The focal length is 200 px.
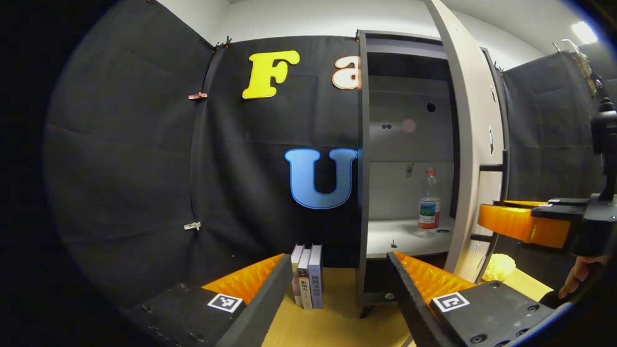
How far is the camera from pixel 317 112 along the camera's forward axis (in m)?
0.873

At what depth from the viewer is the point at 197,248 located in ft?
2.803

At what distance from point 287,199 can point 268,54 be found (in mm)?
852

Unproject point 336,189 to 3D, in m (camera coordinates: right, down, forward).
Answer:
(0.120, 0.079, 0.872)

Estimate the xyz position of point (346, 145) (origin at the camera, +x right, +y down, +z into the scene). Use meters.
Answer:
(0.164, -0.137, 0.860)

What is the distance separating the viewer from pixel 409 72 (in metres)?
0.564

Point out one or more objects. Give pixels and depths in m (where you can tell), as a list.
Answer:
- cabinet (408, 121): 0.652 m
- table (327, 334)

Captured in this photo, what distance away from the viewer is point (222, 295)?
82mm

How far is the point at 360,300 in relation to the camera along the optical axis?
457 mm

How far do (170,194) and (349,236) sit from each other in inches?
33.19

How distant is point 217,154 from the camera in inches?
36.52

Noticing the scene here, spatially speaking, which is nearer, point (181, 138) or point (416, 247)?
point (416, 247)

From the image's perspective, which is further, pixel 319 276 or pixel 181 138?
pixel 181 138

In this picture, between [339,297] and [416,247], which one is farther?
[339,297]

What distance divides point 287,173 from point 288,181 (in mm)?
38

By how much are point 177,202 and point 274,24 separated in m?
1.230

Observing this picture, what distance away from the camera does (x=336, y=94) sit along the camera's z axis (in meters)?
0.861

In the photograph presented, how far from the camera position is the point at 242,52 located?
2.928 feet
